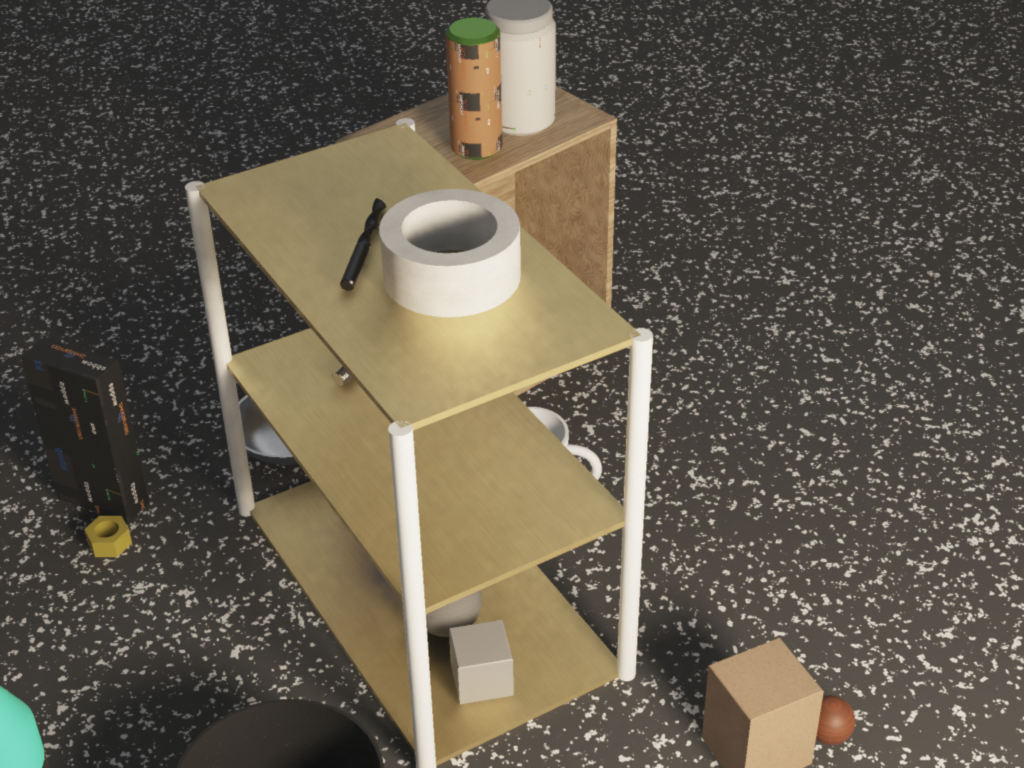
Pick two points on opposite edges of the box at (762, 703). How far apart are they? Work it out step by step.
Physical size ≈ 9.7 cm
Edges: (706, 698), (820, 709)
Size in the image = sqrt((820 - 706)^2 + (709 - 698)^2) = 115 px
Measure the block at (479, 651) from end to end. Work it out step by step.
Physical size ≈ 6.9 cm
Edges: (475, 624), (488, 699)
Size in the image = sqrt((488 - 475)^2 + (699 - 624)^2) = 76 px
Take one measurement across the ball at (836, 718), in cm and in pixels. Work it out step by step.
Physical size ≈ 4.0 cm
Edges: (833, 744), (840, 698)
Size in the image = sqrt((840 - 833)^2 + (744 - 698)^2) = 47 px
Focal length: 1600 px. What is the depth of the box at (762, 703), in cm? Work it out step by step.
Distance = focal length * physical size / size in the image = 1600 * 9.7 / 115 = 135.0 cm
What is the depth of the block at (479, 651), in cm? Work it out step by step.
Distance = focal length * physical size / size in the image = 1600 * 6.9 / 76 = 145.3 cm
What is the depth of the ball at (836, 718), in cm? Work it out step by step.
Distance = focal length * physical size / size in the image = 1600 * 4.0 / 47 = 136.2 cm
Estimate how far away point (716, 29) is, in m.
2.488
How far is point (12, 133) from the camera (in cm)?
226.7
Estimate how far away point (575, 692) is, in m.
1.451
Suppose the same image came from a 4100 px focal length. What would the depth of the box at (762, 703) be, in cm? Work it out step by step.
Distance = focal length * physical size / size in the image = 4100 * 9.7 / 115 = 345.8 cm
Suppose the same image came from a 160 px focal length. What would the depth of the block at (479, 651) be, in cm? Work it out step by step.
Distance = focal length * physical size / size in the image = 160 * 6.9 / 76 = 14.5 cm
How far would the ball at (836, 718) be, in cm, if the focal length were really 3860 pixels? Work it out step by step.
Distance = focal length * physical size / size in the image = 3860 * 4.0 / 47 = 328.5 cm
